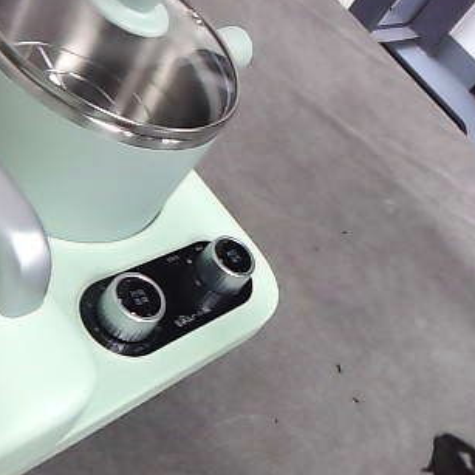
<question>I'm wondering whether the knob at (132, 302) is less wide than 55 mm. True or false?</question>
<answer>true</answer>
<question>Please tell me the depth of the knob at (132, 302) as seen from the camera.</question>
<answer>That's 37.1 cm.</answer>
